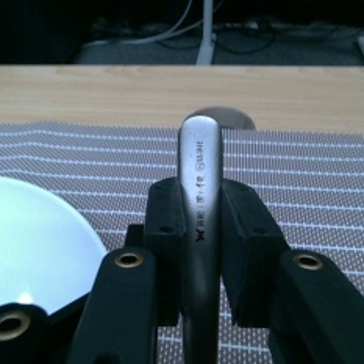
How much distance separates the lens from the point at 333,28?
5.573 ft

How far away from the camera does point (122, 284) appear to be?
0.06 metres

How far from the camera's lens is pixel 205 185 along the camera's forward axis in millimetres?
91

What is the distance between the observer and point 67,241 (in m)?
0.16

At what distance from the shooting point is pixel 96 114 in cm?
25.3

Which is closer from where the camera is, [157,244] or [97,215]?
[157,244]

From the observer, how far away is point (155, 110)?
0.832ft

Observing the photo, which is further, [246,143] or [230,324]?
[246,143]

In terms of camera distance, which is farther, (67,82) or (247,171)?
(67,82)

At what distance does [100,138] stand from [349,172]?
0.16 meters

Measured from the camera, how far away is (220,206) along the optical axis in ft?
0.30

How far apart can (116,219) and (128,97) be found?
4.70 inches

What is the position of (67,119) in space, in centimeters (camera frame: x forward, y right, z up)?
(25.0, -8.5, 4.7)

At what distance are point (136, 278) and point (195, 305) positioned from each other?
0.100 feet

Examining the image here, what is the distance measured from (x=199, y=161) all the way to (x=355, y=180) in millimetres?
142

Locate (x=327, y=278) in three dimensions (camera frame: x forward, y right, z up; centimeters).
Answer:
(6.4, 2.7, -1.8)

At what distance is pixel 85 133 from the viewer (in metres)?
0.24

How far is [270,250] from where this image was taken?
74 millimetres

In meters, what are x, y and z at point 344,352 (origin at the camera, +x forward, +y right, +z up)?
(0.049, 0.023, -0.024)

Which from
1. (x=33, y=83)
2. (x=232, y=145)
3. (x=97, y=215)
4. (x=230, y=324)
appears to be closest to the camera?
(x=230, y=324)

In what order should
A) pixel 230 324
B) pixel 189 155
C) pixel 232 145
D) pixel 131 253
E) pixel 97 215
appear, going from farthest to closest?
pixel 232 145 > pixel 97 215 > pixel 230 324 > pixel 189 155 > pixel 131 253

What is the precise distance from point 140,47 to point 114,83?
1517 millimetres

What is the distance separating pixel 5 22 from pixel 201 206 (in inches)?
53.90
